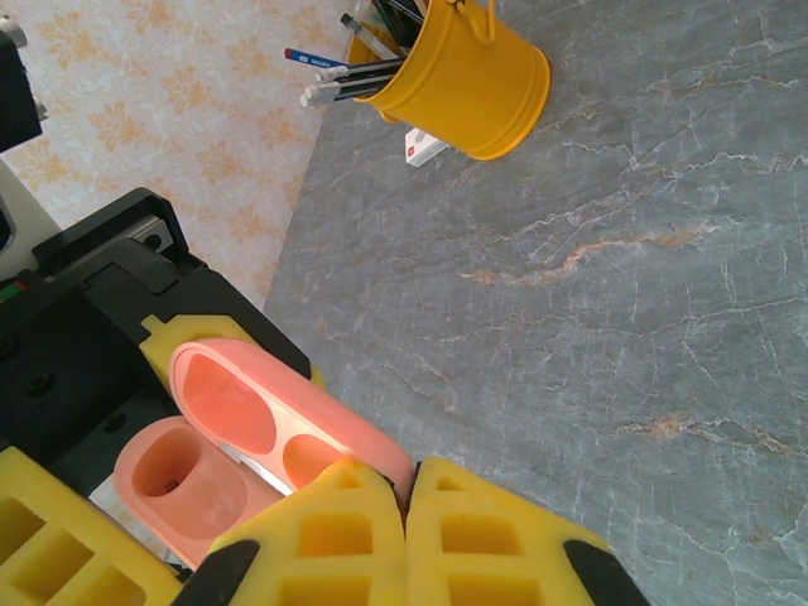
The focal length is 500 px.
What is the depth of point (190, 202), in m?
0.668
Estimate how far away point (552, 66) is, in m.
0.355
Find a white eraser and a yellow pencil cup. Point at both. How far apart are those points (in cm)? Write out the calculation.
White eraser: at (422, 145), depth ≈ 43.9 cm
Yellow pencil cup: at (470, 85), depth ≈ 32.0 cm
Difference in the image plane ≈ 2.8 cm
Depth difference = 43.9 - 32.0 = 11.9 cm
Straight-line distance = sqrt(difference in the image plane^2 + depth difference^2) = sqrt(2.8^2 + 11.9^2) = 12.2 cm
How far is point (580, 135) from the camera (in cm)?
32.5
